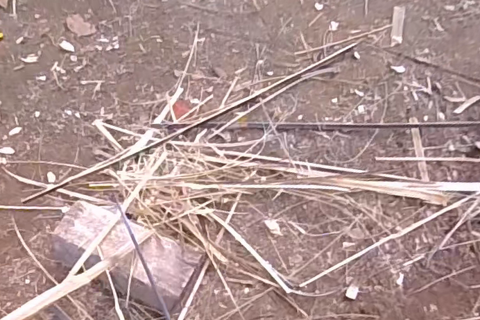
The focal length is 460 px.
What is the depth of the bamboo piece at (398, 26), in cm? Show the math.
Edge pixels: (399, 5), (395, 46)
True size ≈ 10.7 cm
Apparent size = √((399 - 395)² + (46 - 5)²) = 41 px
Distance = focal length × true size / apparent size = 460 × 10.7 / 41 = 120.0 cm
